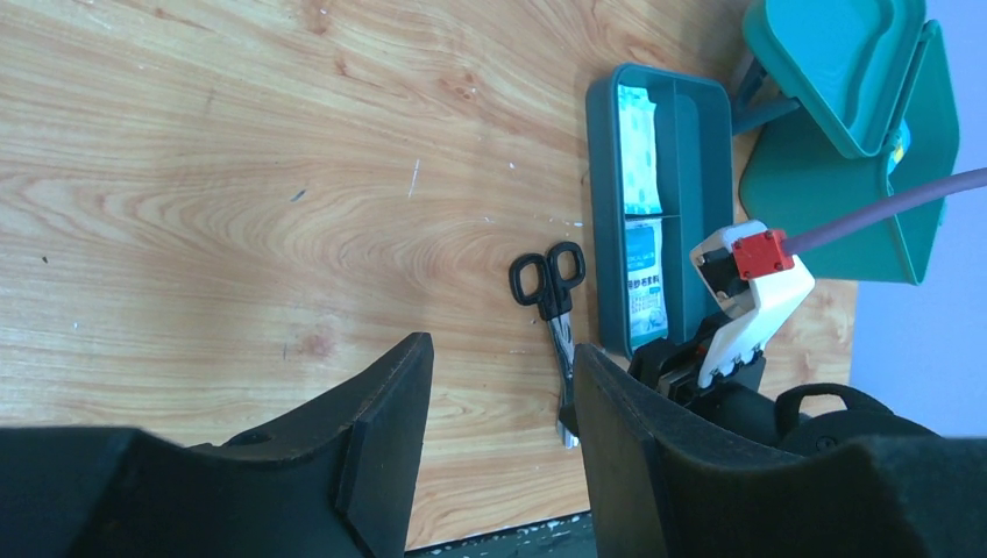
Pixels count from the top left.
Is the gripper going to be short of the scissors even after moving 300 mm in the direction it points?
A: Yes
B: No
Answer: B
What's the horizontal offset of the scissors from the tool tip in this view?
A: right: 30 mm
B: left: 30 mm
Answer: A
